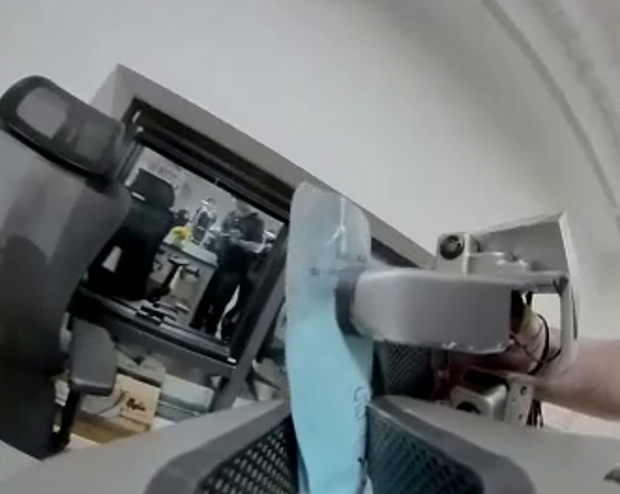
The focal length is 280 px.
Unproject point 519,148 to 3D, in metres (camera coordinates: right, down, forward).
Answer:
(1.367, -0.662, 1.535)

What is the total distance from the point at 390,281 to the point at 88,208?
838 millimetres

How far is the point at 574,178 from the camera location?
1.841 meters

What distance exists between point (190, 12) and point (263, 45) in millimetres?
324

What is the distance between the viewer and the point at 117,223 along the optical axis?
699 mm

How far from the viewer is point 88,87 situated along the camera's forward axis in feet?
2.526

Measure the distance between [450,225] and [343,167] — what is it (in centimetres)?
64.1

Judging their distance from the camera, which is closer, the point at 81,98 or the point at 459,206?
the point at 81,98

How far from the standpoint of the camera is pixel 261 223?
1.325 m

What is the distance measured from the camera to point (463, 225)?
1354 millimetres

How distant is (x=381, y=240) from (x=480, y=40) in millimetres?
1469

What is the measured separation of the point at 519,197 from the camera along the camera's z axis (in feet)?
5.042

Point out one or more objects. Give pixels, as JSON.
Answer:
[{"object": "small light blue tube", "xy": [326, 390]}]

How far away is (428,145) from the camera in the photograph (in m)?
1.268

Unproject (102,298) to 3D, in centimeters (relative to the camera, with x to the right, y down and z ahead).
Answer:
(-90.2, 21.6, 107.0)

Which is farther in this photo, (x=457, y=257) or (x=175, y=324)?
(x=175, y=324)

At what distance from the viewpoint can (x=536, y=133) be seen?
1.613 metres

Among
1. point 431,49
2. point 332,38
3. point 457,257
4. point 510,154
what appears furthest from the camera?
point 510,154
